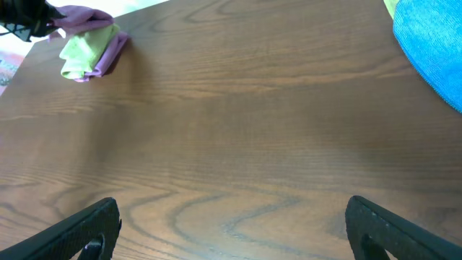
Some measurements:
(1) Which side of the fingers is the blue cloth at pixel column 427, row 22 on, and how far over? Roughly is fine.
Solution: Around 28 cm right.
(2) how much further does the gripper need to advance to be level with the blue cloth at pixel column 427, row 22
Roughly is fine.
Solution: Looks like 29 cm.
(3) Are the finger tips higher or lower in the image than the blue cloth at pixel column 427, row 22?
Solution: The finger tips are lower in the image.
